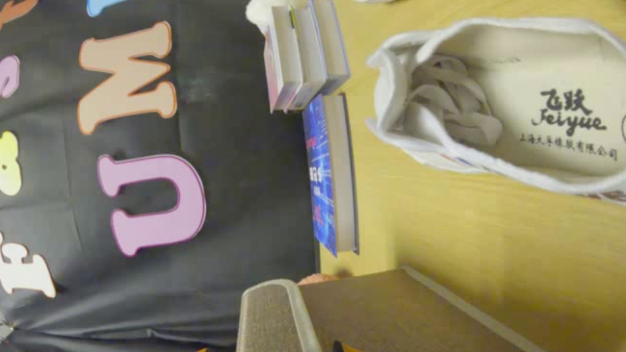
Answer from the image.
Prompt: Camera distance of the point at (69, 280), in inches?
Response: About 30.2 inches.

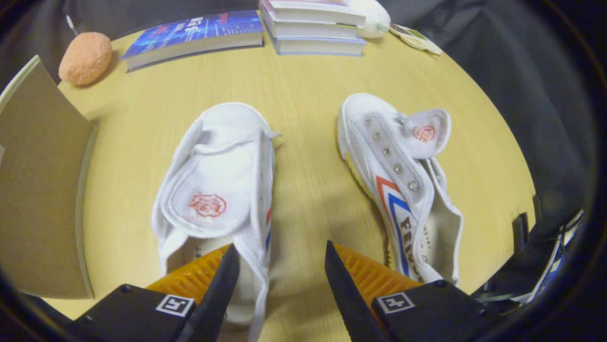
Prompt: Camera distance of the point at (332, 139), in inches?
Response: About 9.3 inches.

